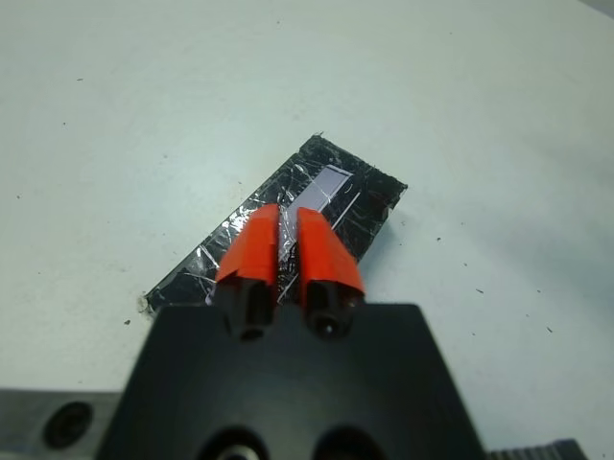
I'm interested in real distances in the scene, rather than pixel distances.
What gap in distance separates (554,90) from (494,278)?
0.25m

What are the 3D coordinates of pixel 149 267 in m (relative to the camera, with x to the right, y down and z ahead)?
(-0.057, 0.011, 0.118)

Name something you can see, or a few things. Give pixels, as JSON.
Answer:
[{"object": "lid", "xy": [337, 185]}]

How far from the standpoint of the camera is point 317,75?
0.20 metres

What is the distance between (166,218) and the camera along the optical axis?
0.426 feet

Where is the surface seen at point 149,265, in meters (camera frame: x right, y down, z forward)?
(-0.057, 0.010, 0.119)

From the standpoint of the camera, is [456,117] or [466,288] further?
[456,117]

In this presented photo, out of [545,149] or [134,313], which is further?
[545,149]

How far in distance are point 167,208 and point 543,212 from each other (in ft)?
0.72

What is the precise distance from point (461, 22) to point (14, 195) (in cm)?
40.5

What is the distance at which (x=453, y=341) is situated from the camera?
0.13m

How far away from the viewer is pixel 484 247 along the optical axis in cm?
15.4

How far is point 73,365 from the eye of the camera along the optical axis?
0.10m

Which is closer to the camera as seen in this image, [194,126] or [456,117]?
[194,126]

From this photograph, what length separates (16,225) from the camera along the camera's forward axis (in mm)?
117

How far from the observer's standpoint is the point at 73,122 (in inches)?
5.75

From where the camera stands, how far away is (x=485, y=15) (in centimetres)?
32.2

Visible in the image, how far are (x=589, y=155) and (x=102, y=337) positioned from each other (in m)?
0.34
